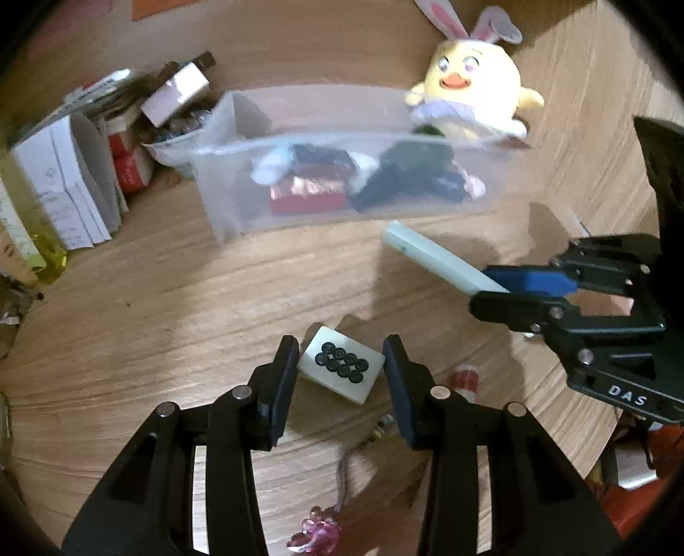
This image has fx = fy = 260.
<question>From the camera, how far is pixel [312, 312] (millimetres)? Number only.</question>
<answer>154</answer>
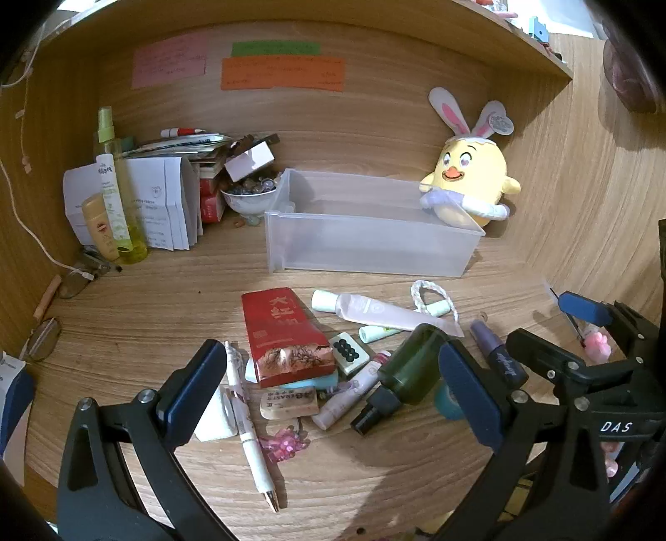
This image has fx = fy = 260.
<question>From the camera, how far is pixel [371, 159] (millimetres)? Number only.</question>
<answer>456</answer>
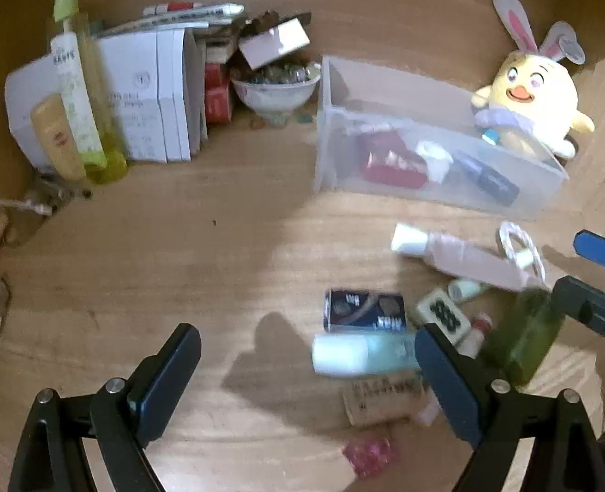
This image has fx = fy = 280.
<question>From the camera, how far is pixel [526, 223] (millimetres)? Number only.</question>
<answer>242</answer>
